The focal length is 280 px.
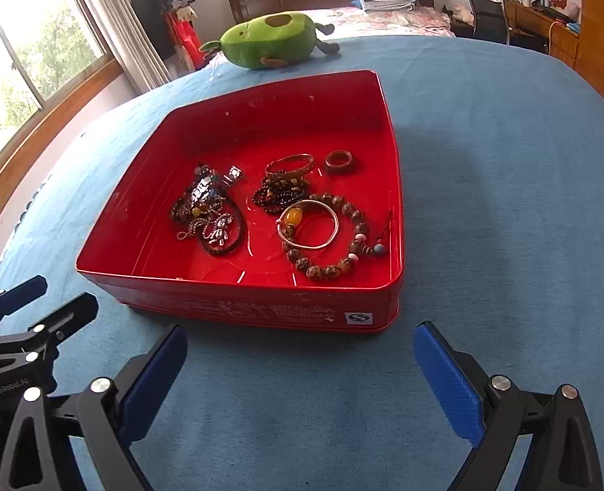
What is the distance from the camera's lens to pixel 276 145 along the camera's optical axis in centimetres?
30.6

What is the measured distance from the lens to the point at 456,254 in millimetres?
186

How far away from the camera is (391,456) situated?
0.416 ft

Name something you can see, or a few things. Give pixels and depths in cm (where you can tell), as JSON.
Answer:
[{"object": "red tin", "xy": [253, 114], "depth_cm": 29.6}, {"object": "ring", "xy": [339, 160]}, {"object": "beaded bracelet", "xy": [337, 262]}]

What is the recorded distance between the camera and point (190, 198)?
0.882 ft

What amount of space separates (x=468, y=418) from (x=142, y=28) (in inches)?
92.71

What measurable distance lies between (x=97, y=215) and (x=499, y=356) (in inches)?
19.16

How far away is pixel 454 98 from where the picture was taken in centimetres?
28.9

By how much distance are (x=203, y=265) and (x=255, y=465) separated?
0.167m

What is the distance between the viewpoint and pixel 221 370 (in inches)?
7.12

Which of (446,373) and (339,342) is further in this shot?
(339,342)

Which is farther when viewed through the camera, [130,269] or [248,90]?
[248,90]

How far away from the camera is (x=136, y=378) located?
0.228 ft

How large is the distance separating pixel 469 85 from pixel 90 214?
0.593 metres

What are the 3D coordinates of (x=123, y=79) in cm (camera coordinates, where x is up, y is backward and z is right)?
(117.4, -144.7, -126.0)

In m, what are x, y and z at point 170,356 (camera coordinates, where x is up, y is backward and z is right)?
(-0.041, -0.091, -0.049)

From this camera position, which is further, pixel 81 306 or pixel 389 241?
pixel 389 241

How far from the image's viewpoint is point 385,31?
1.371 m
